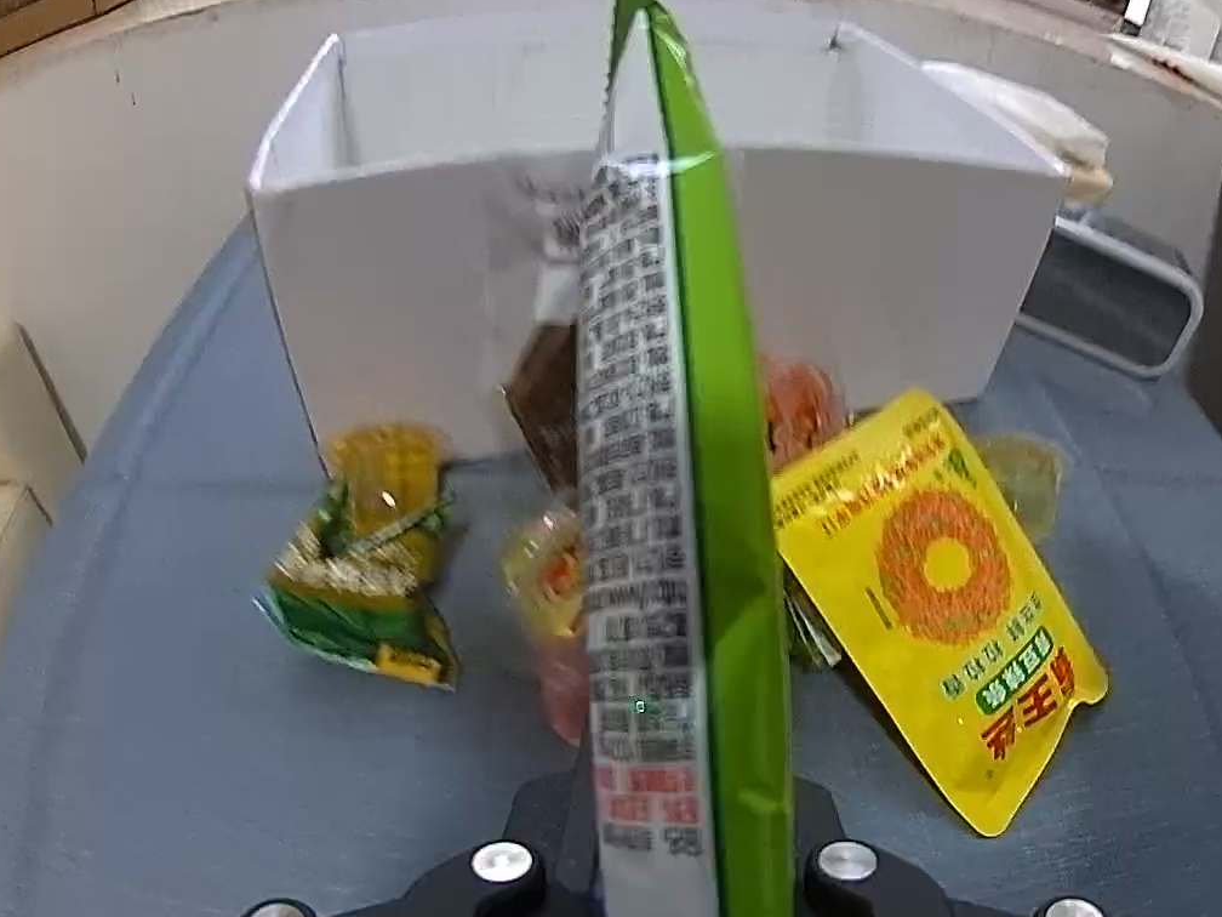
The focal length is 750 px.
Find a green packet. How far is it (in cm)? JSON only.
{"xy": [683, 563], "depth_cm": 6.0}
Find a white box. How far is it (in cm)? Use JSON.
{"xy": [414, 169], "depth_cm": 18.1}
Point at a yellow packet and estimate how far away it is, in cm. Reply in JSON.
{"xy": [898, 530], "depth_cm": 21.4}
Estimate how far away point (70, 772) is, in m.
0.173
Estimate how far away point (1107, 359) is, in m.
0.360
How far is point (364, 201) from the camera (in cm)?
18.3
